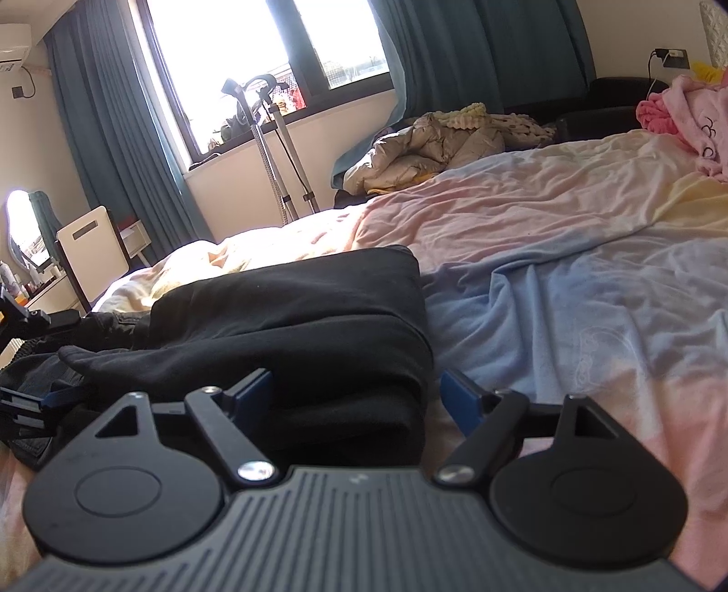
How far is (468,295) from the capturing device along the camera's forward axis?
0.294m

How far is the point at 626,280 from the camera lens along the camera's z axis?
0.215 m

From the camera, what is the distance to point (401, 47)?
49.34 inches

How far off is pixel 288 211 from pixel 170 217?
0.744 meters

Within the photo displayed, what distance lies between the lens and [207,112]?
1.684 m

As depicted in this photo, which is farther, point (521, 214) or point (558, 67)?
point (558, 67)

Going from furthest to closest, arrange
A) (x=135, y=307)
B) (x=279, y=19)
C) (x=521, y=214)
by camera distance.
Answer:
1. (x=279, y=19)
2. (x=135, y=307)
3. (x=521, y=214)

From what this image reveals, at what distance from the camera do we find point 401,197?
545mm

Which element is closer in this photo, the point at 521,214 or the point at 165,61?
the point at 521,214

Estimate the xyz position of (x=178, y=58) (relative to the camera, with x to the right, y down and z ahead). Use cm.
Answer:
(-107.2, -141.0, 146.6)

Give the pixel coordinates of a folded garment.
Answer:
(296, 319)

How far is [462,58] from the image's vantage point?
4.238 feet

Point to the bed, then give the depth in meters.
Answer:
[569,273], 0.253 meters

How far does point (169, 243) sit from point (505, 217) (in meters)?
1.881

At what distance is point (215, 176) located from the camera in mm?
1663

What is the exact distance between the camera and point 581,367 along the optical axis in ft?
0.565

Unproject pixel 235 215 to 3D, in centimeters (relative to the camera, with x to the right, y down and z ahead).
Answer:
(-67.2, -42.9, 176.5)

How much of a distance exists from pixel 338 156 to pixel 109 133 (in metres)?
1.379

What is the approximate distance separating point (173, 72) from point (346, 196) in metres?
1.430
